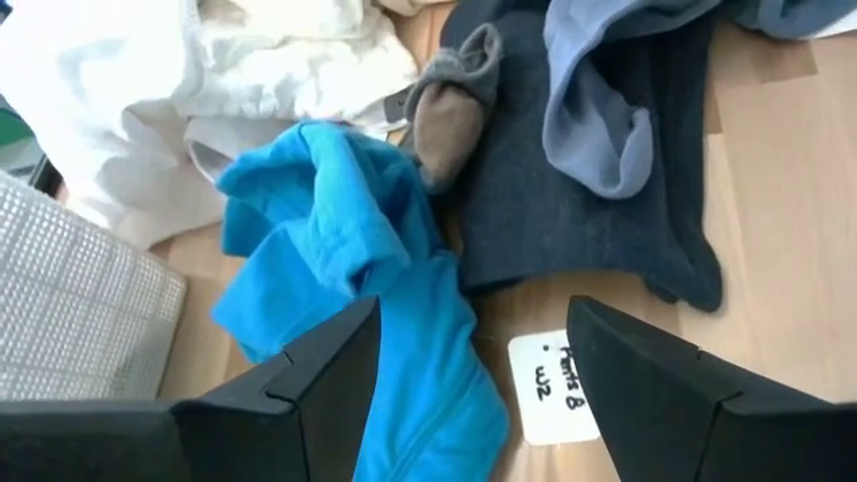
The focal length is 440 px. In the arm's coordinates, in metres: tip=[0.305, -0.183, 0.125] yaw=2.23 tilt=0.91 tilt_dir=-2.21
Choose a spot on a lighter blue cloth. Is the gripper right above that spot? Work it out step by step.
Lighter blue cloth: pixel (331, 229)
Spot straight below the gripper: (541, 406)
Gap right in the picture ≈ -0.060 m
Gap up in the picture ≈ 0.053 m
Picture right, in the arm's axes = (cos(yaw), sin(yaw)) = (cos(2.23), sin(2.23)) = (-0.612, 0.790)
Picture up, in the arm's axes = (-sin(yaw), cos(yaw)) = (-0.790, -0.612)
Move = gap right × picture right + gap up × picture up = -0.060 × (-0.612, 0.790) + 0.053 × (-0.790, -0.612) = (-0.005, -0.080) m
Goal = tip + move = (0.305, -0.183) + (-0.005, -0.080) = (0.300, -0.263) m
Distance to move = √((-0.005)² + (-0.080)²) = 0.080 m
Lined up (within 0.02 m)? 0.080 ≥ 0.02, so no
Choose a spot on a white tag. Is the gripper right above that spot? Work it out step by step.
White tag: pixel (557, 421)
Spot straight below the gripper: (541, 406)
Gap right in the picture ≈ 0.007 m
Gap up in the picture ≈ -0.007 m
Picture right, in the arm's axes = (cos(yaw), sin(yaw)) = (cos(2.23), sin(2.23)) = (-0.612, 0.790)
Picture up, in the arm's axes = (-sin(yaw), cos(yaw)) = (-0.790, -0.612)
Move = gap right × picture right + gap up × picture up = 0.007 × (-0.612, 0.790) + (-0.007) × (-0.790, -0.612) = (0.001, 0.010) m
Goal = tip + move = (0.305, -0.183) + (0.001, 0.010) = (0.306, -0.173) m
Distance to move = √(0.001² + 0.010²) = 0.010 m
Lined up (within 0.02 m)? 0.010 < 0.02, so yes
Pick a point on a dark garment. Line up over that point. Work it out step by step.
Dark garment: pixel (542, 228)
Spot straight below the gripper: (541, 406)
Gap right in the picture ≈ 0.018 m
Gap up in the picture ≈ 0.057 m
Picture right, in the arm's axes = (cos(yaw), sin(yaw)) = (cos(2.23), sin(2.23)) = (-0.612, 0.790)
Picture up, in the arm's axes = (-sin(yaw), cos(yaw)) = (-0.790, -0.612)
Move = gap right × picture right + gap up × picture up = 0.018 × (-0.612, 0.790) + 0.057 × (-0.790, -0.612) = (-0.056, -0.021) m
Goal = tip + move = (0.305, -0.183) + (-0.056, -0.021) = (0.249, -0.204) m
Distance to move = √((-0.056)² + (-0.021)²) = 0.060 m
Lined up already (within 0.02 m)? 0.060 ≥ 0.02, so no
